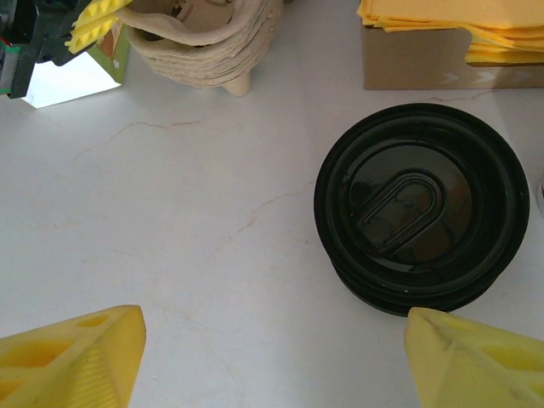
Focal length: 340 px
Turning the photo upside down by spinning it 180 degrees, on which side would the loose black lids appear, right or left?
Left.
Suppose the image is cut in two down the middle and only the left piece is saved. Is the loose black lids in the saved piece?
No.
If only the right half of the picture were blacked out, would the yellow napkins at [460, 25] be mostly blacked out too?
Yes.
